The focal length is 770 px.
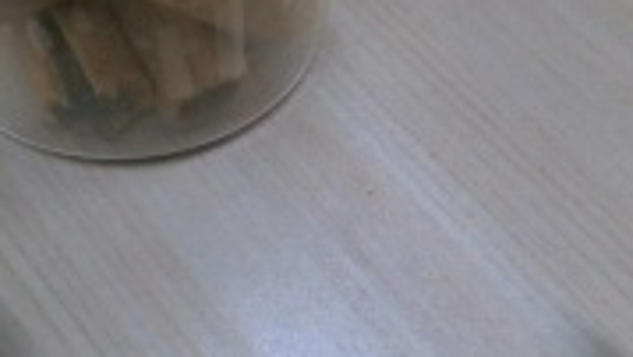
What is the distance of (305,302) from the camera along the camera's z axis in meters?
0.10

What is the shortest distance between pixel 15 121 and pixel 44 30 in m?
0.02

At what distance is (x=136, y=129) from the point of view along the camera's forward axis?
0.11 m

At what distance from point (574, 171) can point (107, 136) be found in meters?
0.07

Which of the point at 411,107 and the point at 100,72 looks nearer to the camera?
the point at 100,72

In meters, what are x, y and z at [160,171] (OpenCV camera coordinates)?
(-0.023, -0.001, 0.112)

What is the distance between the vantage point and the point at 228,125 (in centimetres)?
11.4

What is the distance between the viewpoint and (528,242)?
113 mm

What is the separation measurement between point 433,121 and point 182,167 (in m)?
0.04

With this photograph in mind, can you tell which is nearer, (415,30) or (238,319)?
(238,319)

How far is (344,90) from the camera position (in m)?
0.12

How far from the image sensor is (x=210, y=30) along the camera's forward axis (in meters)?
0.10

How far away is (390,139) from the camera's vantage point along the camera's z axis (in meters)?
0.12

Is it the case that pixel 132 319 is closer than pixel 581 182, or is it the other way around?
pixel 132 319

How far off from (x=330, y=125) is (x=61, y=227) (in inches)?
1.71

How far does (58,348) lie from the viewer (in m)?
0.10

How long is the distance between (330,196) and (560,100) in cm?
4.1

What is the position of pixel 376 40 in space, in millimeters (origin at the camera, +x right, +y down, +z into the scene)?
(9, -22, 131)

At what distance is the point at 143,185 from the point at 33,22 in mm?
28

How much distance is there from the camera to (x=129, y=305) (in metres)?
0.10

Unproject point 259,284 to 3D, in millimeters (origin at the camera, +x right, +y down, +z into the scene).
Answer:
(-8, 15, 105)
